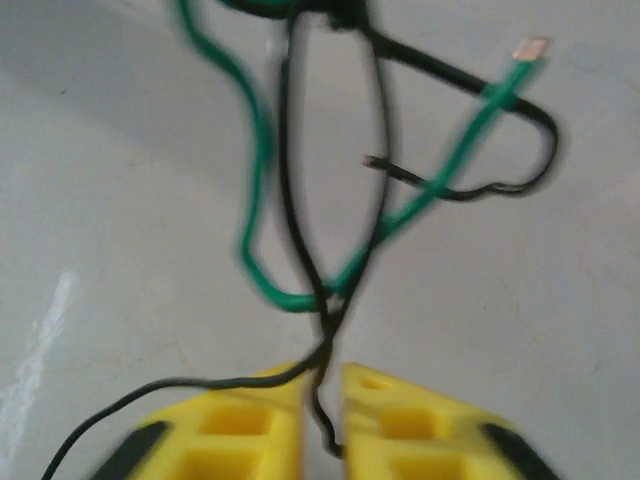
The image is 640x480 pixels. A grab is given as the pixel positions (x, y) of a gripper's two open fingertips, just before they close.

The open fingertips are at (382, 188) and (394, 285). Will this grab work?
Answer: Yes

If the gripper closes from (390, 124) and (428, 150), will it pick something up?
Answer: No

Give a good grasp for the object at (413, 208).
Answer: [[368, 211], [427, 261]]

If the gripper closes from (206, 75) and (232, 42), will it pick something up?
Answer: Yes

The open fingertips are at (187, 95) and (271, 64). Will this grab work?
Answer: No

